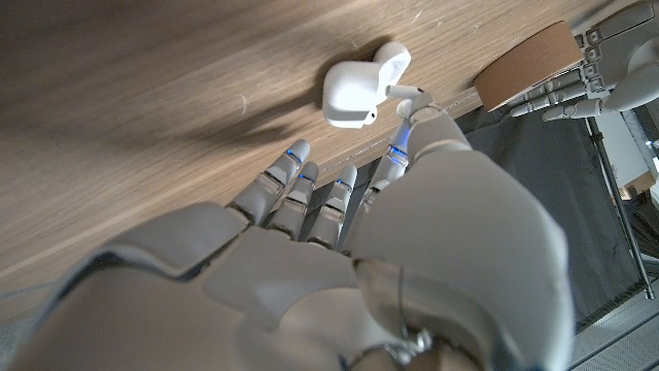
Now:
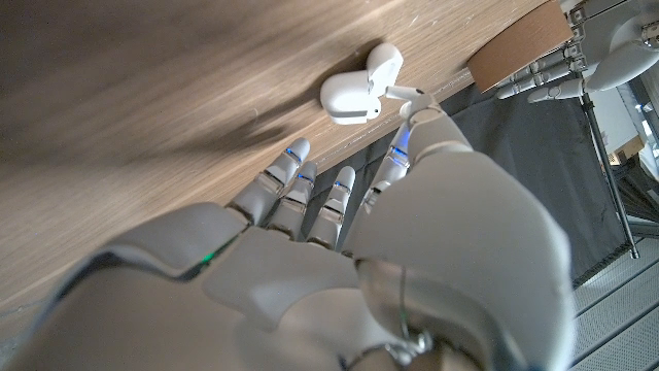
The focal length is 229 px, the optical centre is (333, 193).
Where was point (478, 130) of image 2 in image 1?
[484, 153]
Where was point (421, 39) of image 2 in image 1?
[425, 42]
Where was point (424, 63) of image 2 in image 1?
[429, 72]
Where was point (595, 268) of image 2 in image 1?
[607, 306]
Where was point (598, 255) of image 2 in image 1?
[611, 292]
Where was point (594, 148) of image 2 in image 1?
[604, 180]
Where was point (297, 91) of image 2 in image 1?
[289, 81]
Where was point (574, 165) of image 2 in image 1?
[583, 195]
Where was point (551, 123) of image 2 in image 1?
[559, 151]
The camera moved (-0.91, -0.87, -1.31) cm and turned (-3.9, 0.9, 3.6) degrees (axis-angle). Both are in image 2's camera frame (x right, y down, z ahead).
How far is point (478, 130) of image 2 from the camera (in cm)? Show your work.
Same point in image 1: (484, 153)
Lens distortion: small
Corrected for the turn = (484, 153) rotated by (3.9, -0.9, -3.6) degrees = (478, 128)
Parallax in y = 128 − 130 = -2 px, too small to triangulate
Depth by eye ≈ 80.2 cm
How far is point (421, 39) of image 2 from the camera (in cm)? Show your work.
Same point in image 1: (425, 42)
Lens distortion: small, but non-square pixels can throw off triangulation
Depth by eye ≈ 17.1 cm
